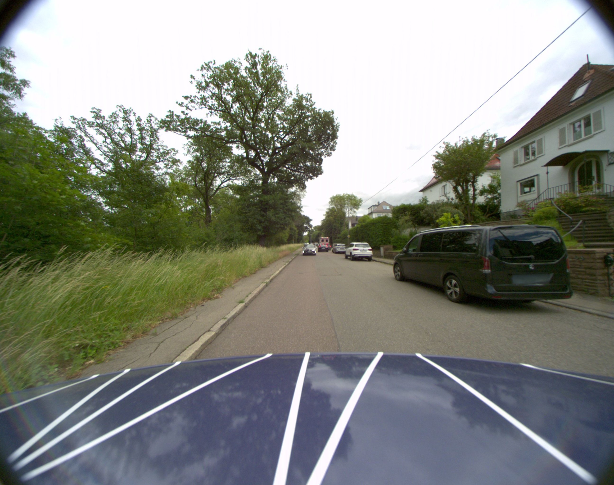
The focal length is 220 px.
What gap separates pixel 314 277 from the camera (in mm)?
10374

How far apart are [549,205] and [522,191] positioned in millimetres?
5362

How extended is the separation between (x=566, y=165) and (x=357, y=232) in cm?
2026

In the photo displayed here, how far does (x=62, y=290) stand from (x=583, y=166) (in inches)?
987

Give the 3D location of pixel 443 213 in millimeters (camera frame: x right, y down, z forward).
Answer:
(10006, -2314, 15970)

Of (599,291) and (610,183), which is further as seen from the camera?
(610,183)

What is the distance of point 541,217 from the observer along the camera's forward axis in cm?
1166

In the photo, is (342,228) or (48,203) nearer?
(48,203)

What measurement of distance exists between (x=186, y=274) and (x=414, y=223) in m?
21.6

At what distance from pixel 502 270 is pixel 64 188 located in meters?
10.9

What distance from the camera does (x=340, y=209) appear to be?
56.8m

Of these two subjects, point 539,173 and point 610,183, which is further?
point 539,173

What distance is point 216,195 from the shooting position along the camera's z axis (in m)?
40.5

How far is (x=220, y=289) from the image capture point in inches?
279

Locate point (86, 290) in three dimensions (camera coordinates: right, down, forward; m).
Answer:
(-3.48, 0.72, 3.38)

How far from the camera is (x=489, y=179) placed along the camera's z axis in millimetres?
24192

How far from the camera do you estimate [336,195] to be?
203 ft

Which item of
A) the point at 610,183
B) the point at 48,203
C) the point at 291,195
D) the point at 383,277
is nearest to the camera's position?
the point at 48,203

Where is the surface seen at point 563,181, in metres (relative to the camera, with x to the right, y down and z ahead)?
(17.27, -4.31, 14.55)

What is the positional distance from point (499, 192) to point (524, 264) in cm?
2294

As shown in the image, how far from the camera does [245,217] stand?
928 inches

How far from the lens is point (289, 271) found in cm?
1271

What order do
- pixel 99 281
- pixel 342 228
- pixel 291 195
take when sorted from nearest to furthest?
pixel 99 281 < pixel 291 195 < pixel 342 228
